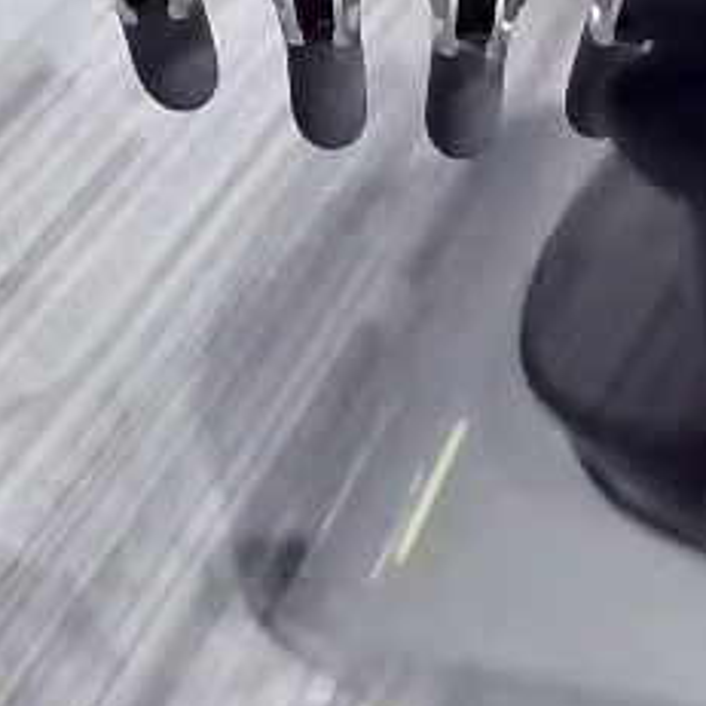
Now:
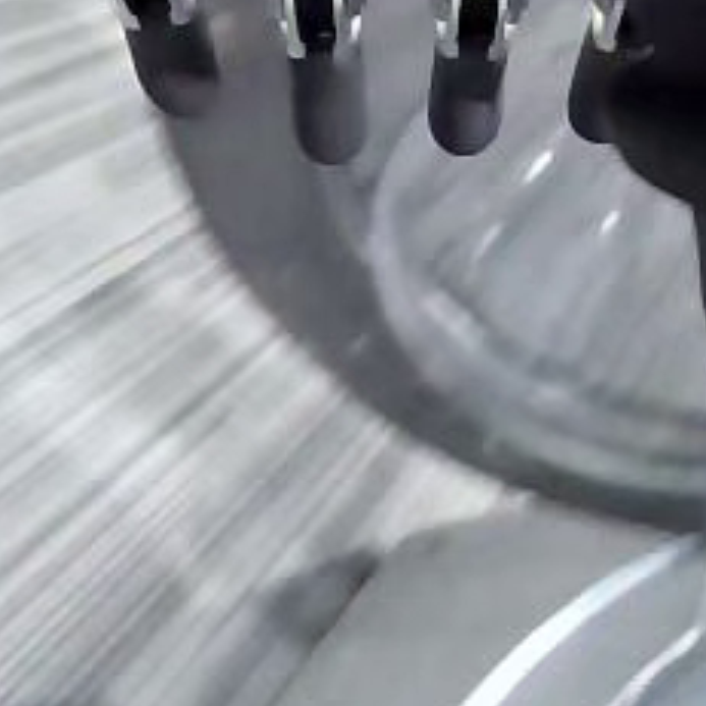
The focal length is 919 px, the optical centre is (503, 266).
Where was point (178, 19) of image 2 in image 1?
on the gripper
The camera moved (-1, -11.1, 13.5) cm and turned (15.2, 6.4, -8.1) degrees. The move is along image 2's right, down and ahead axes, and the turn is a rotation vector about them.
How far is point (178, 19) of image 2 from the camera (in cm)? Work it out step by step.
In image 1: it moves with the camera, so can't triangulate
Estimated depth: about 16.5 cm
